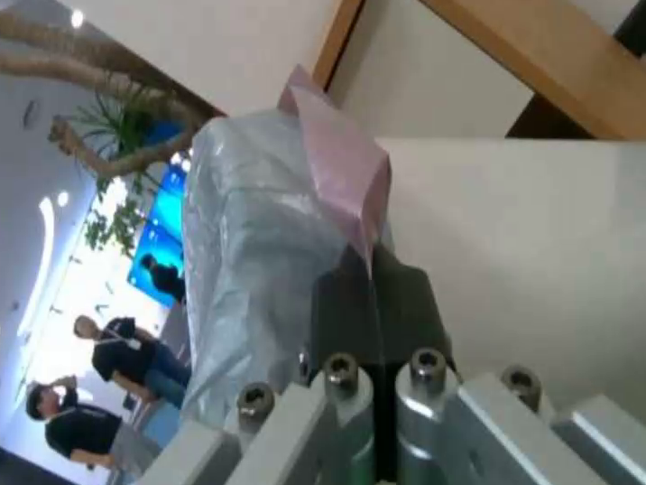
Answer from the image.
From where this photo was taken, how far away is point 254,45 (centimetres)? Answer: It's 75.1 centimetres away.
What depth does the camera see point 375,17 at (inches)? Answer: Around 13.7 inches.
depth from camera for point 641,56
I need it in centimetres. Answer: It's 66.4 centimetres away.
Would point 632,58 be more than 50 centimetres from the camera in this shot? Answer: Yes
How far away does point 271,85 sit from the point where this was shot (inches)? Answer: Depth: 30.7 inches.
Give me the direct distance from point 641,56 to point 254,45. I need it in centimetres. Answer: Somewhere around 62.2 centimetres.
